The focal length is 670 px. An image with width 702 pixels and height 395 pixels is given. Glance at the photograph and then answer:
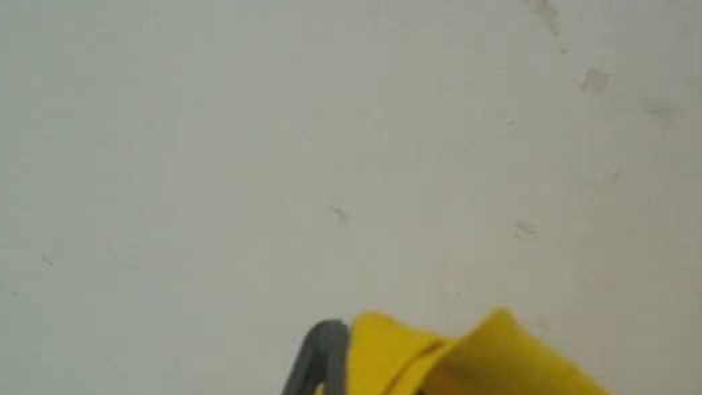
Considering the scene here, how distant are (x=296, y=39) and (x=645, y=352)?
0.32 metres

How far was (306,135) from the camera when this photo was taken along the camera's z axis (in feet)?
1.46

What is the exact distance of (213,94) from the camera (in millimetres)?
444

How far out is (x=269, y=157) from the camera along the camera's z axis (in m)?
0.45

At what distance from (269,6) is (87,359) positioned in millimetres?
270

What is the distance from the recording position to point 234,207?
45.4 centimetres

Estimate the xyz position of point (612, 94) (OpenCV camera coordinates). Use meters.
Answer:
(0.170, -0.067, 0.437)

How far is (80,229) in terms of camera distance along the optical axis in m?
0.46

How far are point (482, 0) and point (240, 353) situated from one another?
0.29 m

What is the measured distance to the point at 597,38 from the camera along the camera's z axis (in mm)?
432

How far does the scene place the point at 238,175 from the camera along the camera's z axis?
0.45 m

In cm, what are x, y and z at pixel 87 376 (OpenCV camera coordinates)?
(-18.3, 12.5, 46.5)

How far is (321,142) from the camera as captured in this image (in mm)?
447

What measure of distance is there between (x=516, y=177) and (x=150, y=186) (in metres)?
0.24

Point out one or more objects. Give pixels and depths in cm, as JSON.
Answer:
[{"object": "plain white wall", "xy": [53, 110], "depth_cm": 44.6}]
